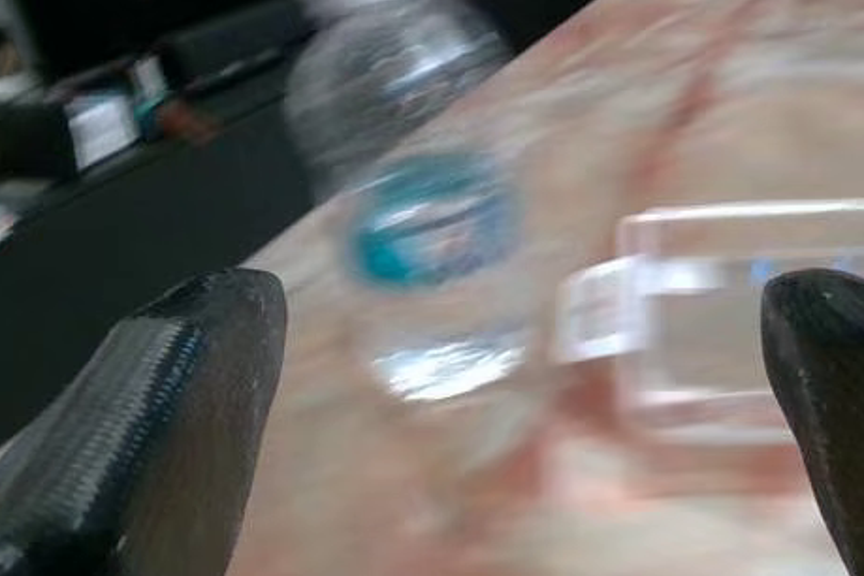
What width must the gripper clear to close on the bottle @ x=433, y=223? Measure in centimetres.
5

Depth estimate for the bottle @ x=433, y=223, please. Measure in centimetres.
20

